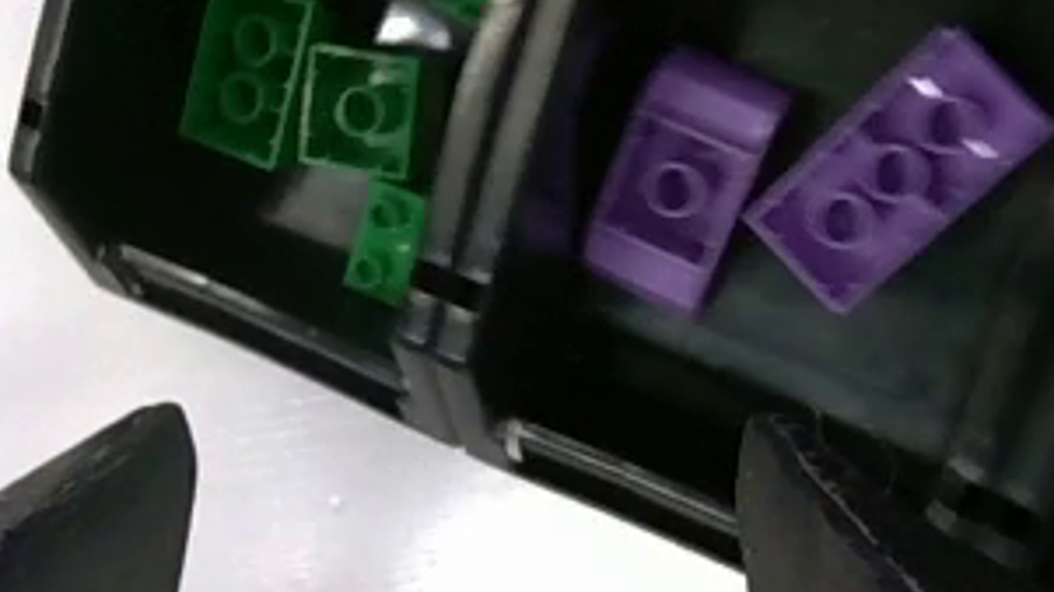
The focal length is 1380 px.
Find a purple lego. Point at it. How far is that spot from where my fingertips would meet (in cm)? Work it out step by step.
Where the fingertips would meet: pixel (457, 447), depth ≈ 14.9 cm
Purple lego: pixel (943, 127), depth ≈ 31.0 cm
Forward = object depth - fingertip depth = 31.0 - 14.9 = 16.1 cm
Right of the fingertips ≈ 10.4 cm
Down from the fingertips ≈ -5.2 cm
Straight-line distance = √(forward² + right² + down²) = √(16.1² + 10.4² + (-5.2)²) = 19.9 cm
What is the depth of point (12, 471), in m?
0.45
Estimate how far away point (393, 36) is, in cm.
37.1
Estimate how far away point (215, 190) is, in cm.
40.0
